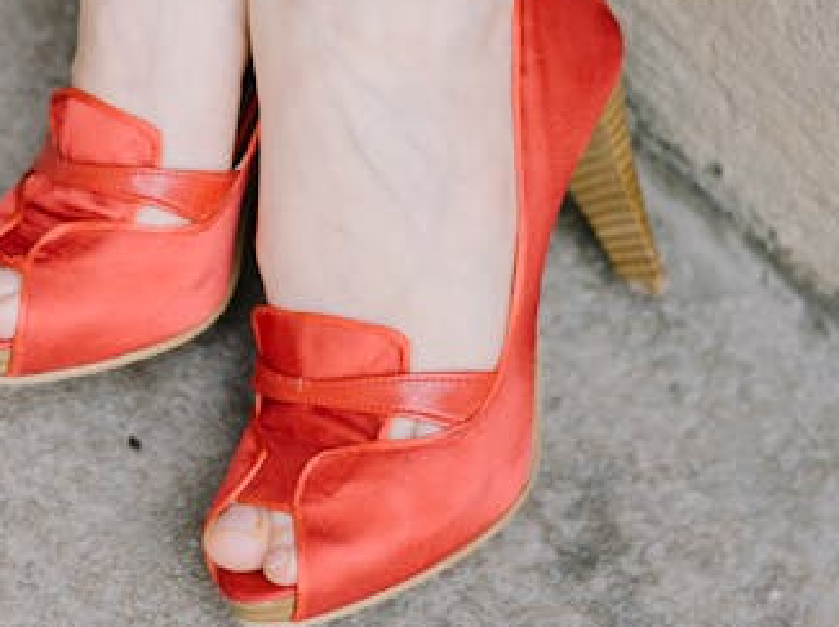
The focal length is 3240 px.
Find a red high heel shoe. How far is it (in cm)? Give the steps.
Location: (370, 365)
Edge pixels: (287, 623), (618, 24)
Apparent size = sqrt((618 - 287)**2 + (623 - 24)**2) = 684 px
Physical size ~ 20.5 cm
Depth = focal length * physical size / apparent size = 3240 * 20.5 / 684 = 97.1 cm
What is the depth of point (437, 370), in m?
0.976
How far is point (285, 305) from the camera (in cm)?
98.9
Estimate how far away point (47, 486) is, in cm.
101.9
